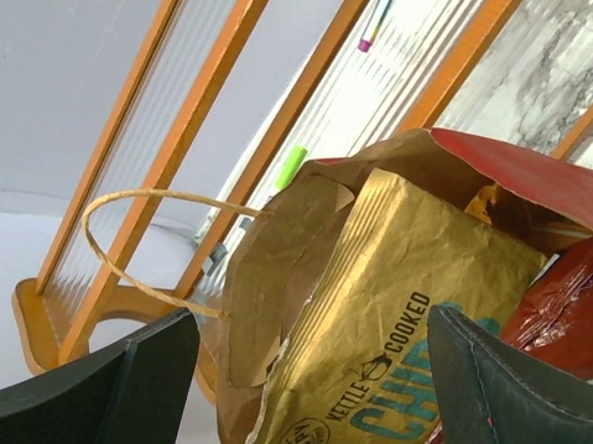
Prompt: From this vantage point, how far off is the gold kettle-cooked chips bag @ (355, 361)?
Options: 11 in | 17 in
Response: 11 in

Prompt: Between point (323, 63) and point (41, 371), which is further from where the shot was taken?
Options: point (41, 371) | point (323, 63)
Response: point (323, 63)

Prompt: Please compute the straight-line distance between point (461, 40) and the paper bag @ (578, 196).
Options: 7 in | 12 in
Response: 7 in

